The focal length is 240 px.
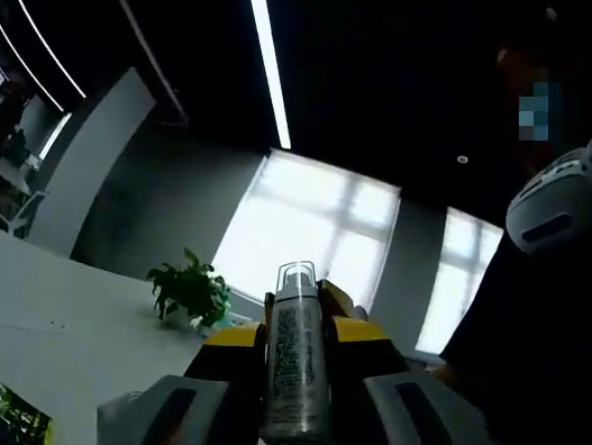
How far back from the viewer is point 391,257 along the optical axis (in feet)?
8.005

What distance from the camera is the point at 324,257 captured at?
2.541 m

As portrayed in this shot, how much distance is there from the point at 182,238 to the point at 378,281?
7.495 feet

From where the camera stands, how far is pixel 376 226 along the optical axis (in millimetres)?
2613

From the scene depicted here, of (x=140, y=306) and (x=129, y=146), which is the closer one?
(x=140, y=306)

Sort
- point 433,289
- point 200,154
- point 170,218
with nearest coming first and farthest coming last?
point 433,289 < point 170,218 < point 200,154

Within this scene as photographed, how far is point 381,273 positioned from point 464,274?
1.132 m

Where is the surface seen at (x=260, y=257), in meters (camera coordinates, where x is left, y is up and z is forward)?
(0.396, -0.392, 2.592)

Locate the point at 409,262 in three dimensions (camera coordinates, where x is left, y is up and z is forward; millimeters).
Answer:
(-1259, -454, 2409)

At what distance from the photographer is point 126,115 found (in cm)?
224.3

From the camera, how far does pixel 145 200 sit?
2.810 metres

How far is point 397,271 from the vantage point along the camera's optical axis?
7.829 feet

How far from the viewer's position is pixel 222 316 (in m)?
1.070

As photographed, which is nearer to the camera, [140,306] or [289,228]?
[140,306]

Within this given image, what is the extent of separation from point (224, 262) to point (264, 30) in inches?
90.66

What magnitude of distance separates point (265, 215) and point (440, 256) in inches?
84.27

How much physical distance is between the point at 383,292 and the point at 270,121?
243.2 cm

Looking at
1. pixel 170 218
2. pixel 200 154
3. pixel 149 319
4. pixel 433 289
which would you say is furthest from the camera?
pixel 200 154

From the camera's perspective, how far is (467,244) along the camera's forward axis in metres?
2.419

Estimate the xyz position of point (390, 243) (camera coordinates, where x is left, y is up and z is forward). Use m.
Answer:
(-1.048, -0.238, 2.496)

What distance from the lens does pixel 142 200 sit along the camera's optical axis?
281.0 cm

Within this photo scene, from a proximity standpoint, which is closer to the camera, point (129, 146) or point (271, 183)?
point (271, 183)

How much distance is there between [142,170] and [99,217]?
1.038 meters
